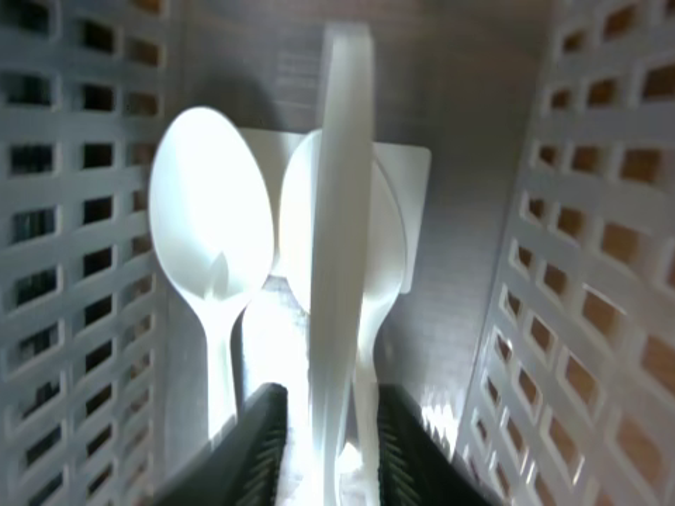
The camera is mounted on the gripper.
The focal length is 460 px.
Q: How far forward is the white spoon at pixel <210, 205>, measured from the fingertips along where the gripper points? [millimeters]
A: 57 mm.
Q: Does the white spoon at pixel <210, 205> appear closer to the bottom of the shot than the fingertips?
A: No.
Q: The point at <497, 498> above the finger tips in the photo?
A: No.
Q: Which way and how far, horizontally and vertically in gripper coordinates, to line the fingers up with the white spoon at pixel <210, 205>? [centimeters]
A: 3.6 cm to the left; 2.7 cm up.
